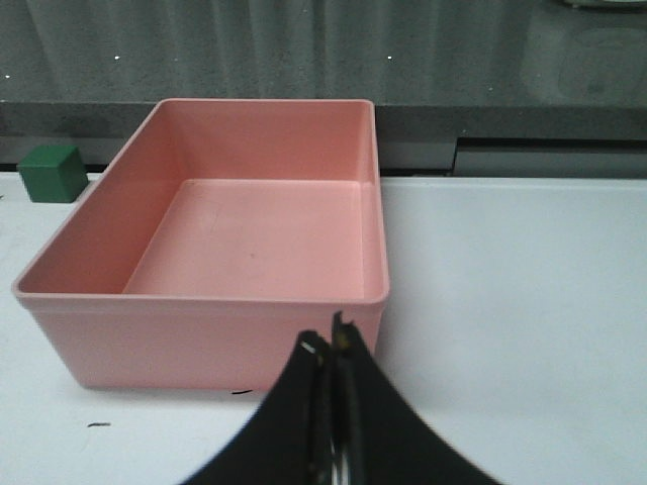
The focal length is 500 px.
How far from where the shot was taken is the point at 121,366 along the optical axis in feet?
1.167

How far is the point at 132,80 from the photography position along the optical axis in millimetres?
636

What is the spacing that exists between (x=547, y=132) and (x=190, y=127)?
0.407 m

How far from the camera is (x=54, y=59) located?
0.705 metres

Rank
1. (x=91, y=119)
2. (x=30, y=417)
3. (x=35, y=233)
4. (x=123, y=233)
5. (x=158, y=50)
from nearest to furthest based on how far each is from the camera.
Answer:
(x=30, y=417), (x=123, y=233), (x=35, y=233), (x=91, y=119), (x=158, y=50)

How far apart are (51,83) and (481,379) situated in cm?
60.2

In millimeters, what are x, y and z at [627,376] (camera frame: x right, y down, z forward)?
(232, 110, 380)

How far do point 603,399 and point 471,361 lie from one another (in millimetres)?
93

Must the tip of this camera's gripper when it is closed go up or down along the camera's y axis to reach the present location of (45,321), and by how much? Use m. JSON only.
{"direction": "down", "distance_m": 0.027}

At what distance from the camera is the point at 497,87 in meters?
0.600

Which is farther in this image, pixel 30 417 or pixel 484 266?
pixel 484 266

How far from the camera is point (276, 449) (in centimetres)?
6.9

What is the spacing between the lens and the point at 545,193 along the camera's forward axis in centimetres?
58.6

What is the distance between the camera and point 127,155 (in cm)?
46.9

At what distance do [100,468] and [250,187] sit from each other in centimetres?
34.4

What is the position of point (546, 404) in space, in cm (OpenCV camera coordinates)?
(16.3, 12.5, 36.2)

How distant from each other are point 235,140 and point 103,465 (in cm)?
36.2

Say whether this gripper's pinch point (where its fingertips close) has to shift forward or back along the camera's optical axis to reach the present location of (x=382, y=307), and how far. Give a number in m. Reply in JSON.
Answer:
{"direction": "forward", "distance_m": 0.193}

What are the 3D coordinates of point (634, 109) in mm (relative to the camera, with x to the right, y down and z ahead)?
(342, -132, 547)

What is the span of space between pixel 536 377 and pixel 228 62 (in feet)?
1.792

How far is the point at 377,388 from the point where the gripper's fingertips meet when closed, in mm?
32

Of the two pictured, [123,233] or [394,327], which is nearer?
[394,327]

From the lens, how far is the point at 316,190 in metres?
0.590

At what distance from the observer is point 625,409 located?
357 mm

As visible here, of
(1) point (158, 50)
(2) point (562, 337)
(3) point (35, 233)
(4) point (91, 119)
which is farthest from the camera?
(1) point (158, 50)

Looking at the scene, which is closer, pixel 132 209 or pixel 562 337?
pixel 562 337

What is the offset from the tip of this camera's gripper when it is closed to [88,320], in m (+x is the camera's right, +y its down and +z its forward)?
(-0.153, 0.026, 0.208)
